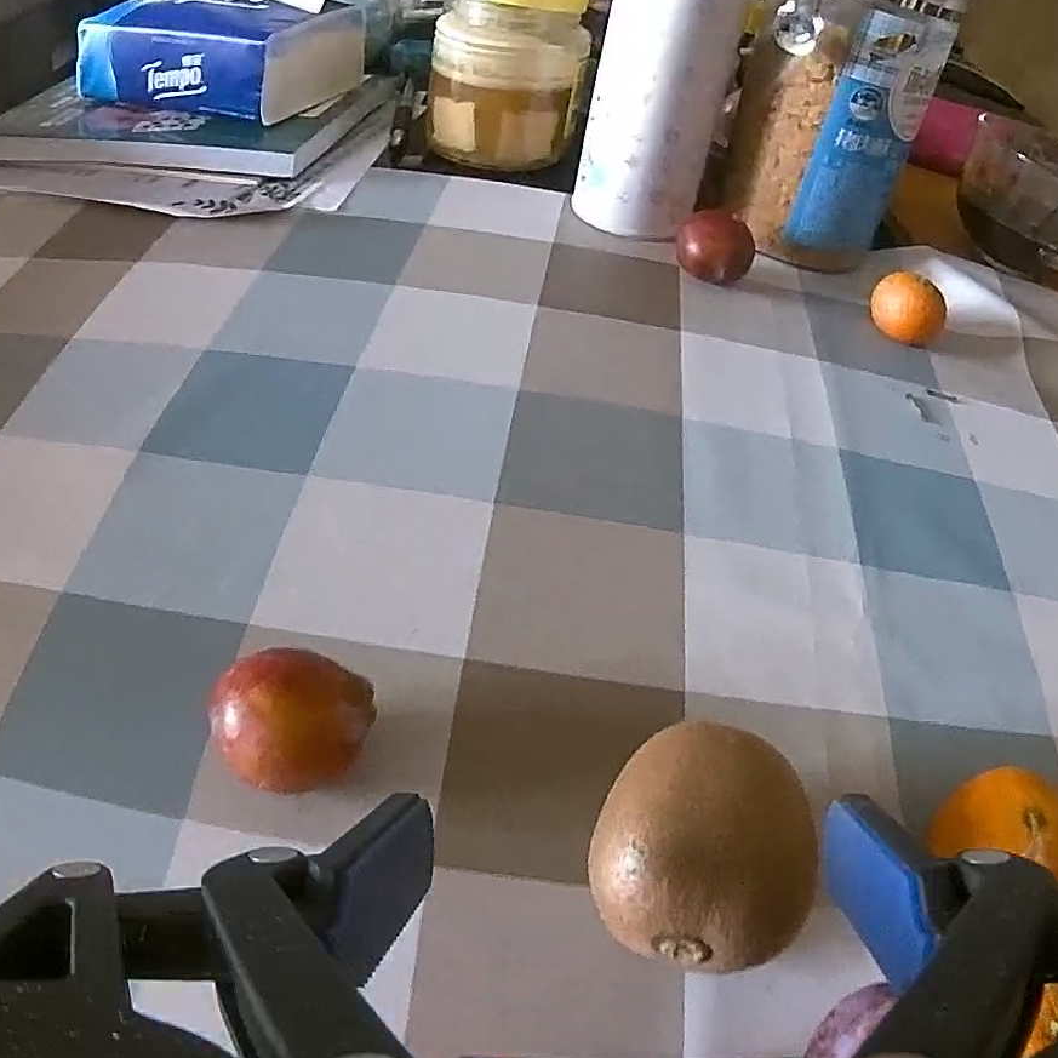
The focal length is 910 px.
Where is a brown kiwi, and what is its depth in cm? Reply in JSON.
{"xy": [704, 847], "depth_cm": 17.8}
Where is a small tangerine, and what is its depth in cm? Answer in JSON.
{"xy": [908, 308], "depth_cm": 40.2}
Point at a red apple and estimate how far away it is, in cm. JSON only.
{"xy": [292, 720], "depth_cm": 19.1}
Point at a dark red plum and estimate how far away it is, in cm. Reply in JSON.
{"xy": [716, 247], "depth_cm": 39.4}
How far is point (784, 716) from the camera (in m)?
0.257
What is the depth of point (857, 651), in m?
0.279
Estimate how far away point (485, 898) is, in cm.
20.4
